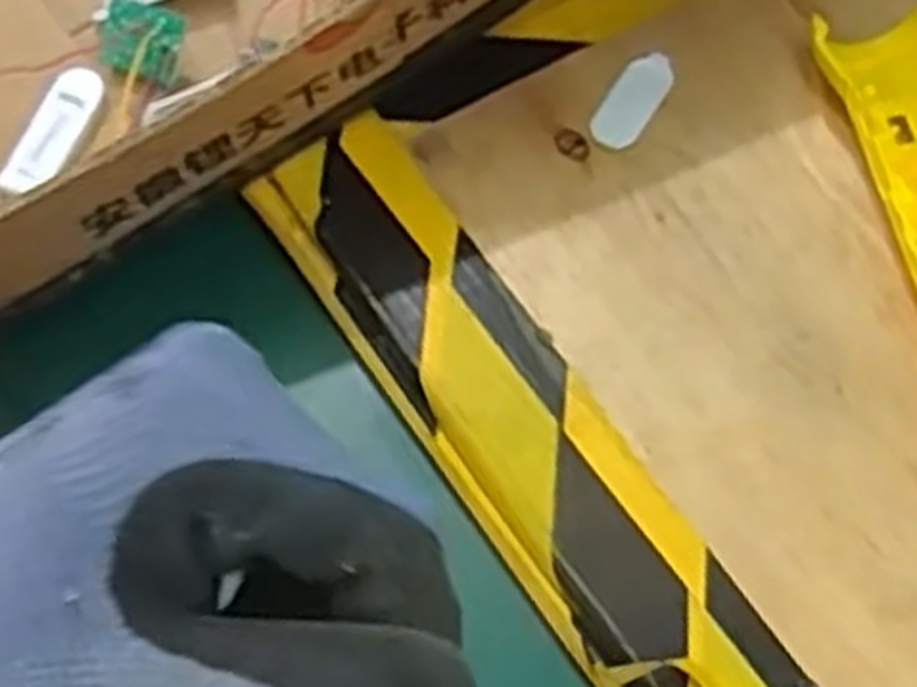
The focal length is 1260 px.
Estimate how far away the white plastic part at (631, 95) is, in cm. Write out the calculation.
Opposite edges: (664, 53), (602, 148)
Real span ≈ 4.6 cm
Apparent span = √((664 - 602)² + (148 - 53)²) = 113 px
Depth = focal length × real span / apparent span = 1260 × 4.6 / 113 = 51.3 cm
